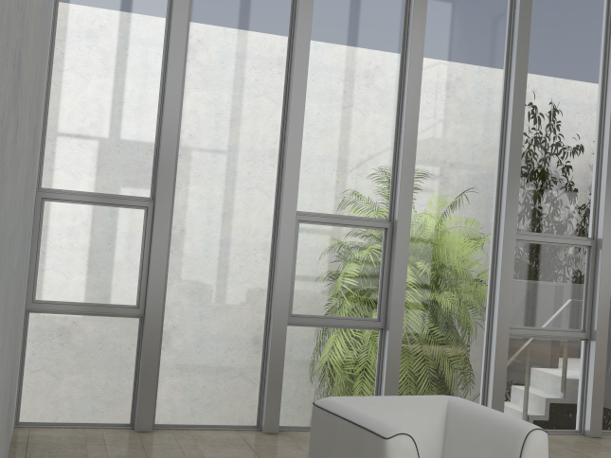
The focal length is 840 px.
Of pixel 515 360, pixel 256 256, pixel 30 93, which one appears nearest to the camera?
pixel 30 93

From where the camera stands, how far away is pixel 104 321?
5.91m

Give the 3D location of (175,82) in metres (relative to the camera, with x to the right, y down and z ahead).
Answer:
(-0.92, -1.03, 5.91)

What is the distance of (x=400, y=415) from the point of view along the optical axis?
12.7 ft

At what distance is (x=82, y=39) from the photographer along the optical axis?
19.2 feet

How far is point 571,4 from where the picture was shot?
6947 millimetres

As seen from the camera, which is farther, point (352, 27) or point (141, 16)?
point (352, 27)

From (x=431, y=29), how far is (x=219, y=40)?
1.70 metres

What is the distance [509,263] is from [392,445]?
3706mm

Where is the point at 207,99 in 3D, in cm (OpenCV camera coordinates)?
(-71, -94, 609)

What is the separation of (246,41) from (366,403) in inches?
129

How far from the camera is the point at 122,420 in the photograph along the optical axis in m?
5.95

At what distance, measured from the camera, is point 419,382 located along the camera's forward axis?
259 inches

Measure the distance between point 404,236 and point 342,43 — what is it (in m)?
1.55

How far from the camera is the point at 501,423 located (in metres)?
3.68

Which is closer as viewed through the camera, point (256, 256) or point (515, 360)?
point (256, 256)

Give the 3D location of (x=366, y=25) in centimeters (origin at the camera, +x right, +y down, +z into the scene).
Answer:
(47, -157, 643)

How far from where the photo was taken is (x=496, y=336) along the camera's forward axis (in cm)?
664

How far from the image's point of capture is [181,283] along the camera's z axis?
19.9 ft

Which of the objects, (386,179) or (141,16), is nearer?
(141,16)

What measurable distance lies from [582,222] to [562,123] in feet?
2.77

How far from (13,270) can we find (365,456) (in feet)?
5.46

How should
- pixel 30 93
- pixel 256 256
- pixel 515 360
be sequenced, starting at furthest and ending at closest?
pixel 515 360 → pixel 256 256 → pixel 30 93
